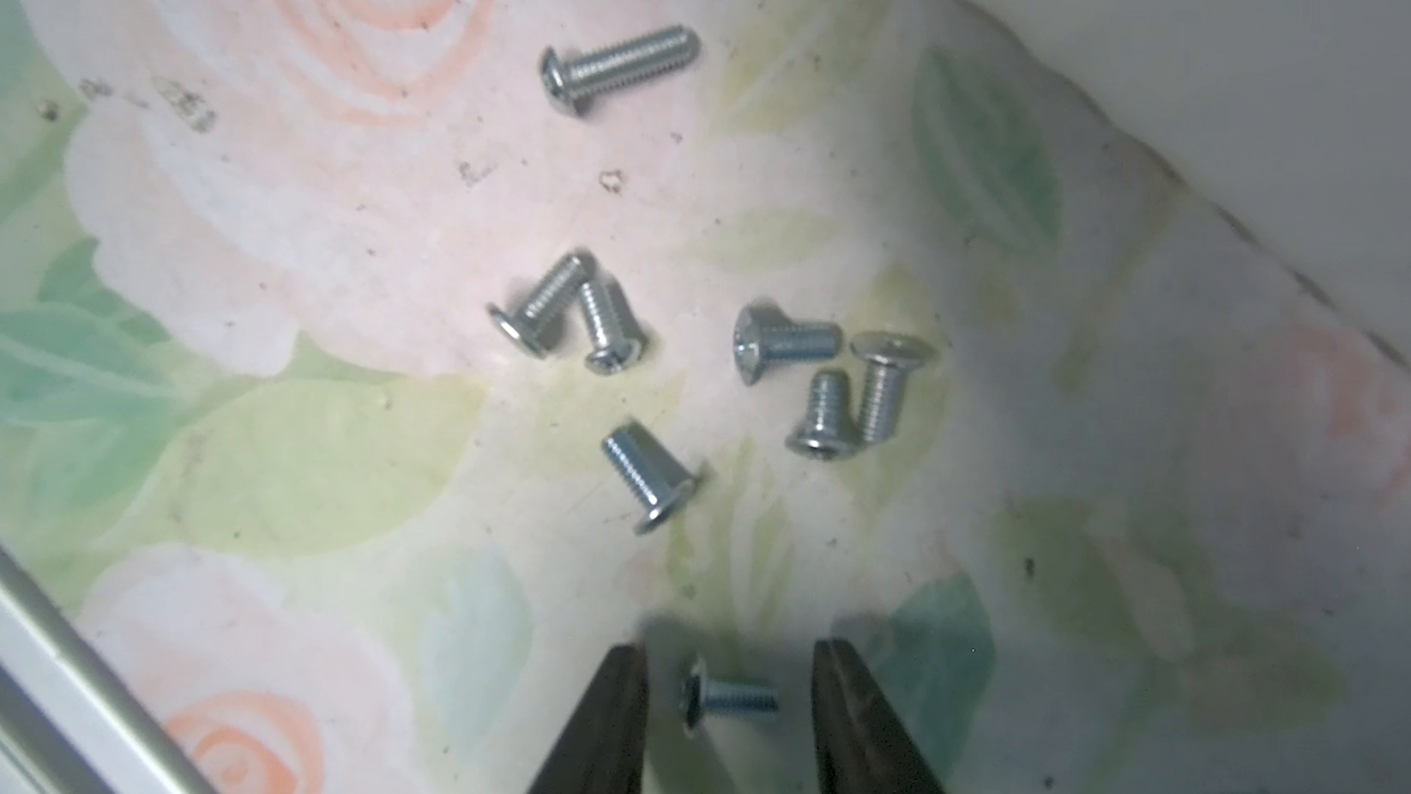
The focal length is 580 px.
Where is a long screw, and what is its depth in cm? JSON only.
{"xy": [521, 326], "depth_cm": 9.1}
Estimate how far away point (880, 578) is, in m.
0.10
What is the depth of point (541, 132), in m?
0.10
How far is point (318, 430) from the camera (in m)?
0.10
